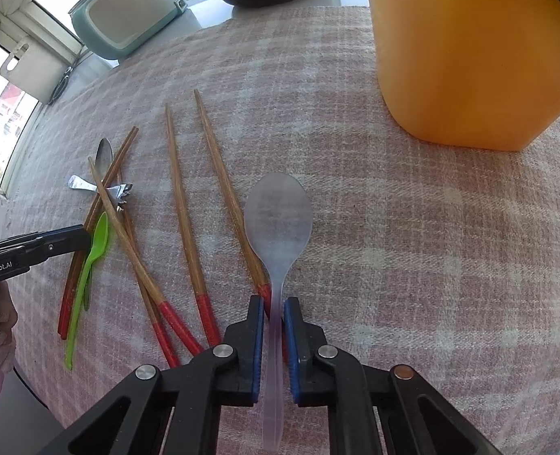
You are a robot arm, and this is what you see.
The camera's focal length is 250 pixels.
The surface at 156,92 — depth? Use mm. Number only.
211

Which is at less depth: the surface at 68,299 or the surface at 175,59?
surface at 68,299

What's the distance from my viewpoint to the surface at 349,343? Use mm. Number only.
113

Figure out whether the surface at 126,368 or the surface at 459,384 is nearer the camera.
surface at 459,384

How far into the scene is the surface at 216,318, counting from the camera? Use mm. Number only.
134

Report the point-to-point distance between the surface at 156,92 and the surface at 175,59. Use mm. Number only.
55

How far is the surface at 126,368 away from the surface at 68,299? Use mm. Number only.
92

